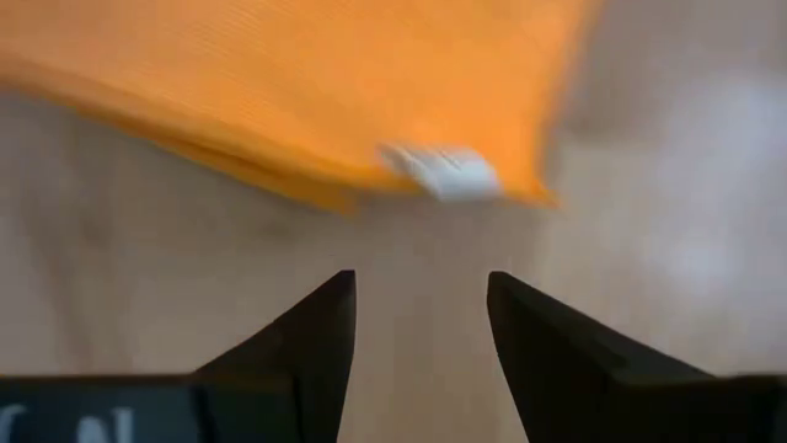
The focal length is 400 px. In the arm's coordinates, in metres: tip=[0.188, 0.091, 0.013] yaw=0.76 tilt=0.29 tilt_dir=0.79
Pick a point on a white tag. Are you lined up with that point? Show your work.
White tag: pixel (443, 172)
Going straight down, the gripper lands at: (394, 240)
Error right in the image ≈ 0.011 m
Error up in the image ≈ 0.027 m
Image right, in the arm's axes = (cos(yaw), sin(yaw)) = (cos(0.76), sin(0.76)) = (0.725, 0.689)
Image up, in the arm's axes = (-sin(yaw), cos(yaw)) = (-0.689, 0.725)
Move = error right × image right + error up × image up = 0.011 × (0.725, 0.689) + 0.027 × (-0.689, 0.725) = (-0.011, 0.027) m
Goal = tip + move = (0.188, 0.091) + (-0.011, 0.027) = (0.177, 0.118) m
Distance to move = √((-0.011)² + 0.027²) = 0.029 m
Lined up (within 0.02 m)? 0.029 ≥ 0.02, so no
